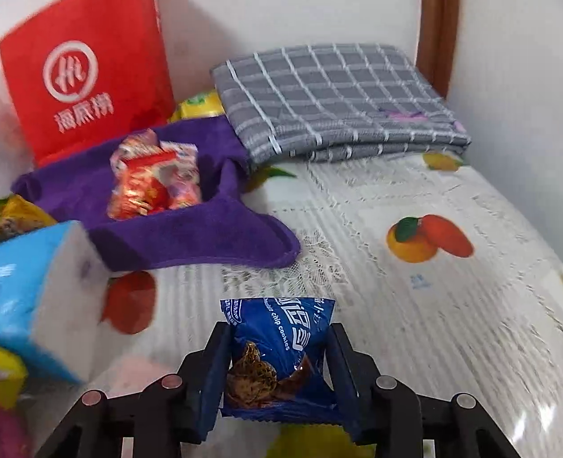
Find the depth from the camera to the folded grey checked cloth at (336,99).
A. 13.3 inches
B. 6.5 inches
A
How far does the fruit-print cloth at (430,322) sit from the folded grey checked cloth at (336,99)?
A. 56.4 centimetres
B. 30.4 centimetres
B
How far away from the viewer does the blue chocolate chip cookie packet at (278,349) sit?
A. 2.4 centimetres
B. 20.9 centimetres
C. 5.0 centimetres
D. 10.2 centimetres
D
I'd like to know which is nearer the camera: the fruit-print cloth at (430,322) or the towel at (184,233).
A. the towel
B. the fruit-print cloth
B
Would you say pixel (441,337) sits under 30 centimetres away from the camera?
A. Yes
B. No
A
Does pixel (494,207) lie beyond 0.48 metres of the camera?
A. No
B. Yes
A
